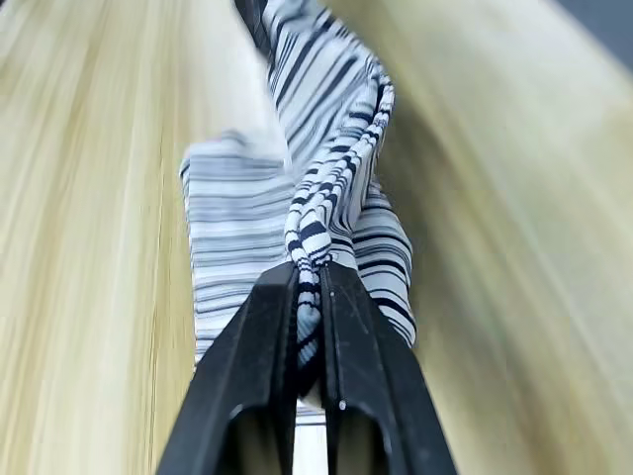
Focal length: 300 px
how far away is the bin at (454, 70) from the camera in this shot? Bin not found.
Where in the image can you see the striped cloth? (315, 212)
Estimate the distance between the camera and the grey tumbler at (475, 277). Grey tumbler not visible.
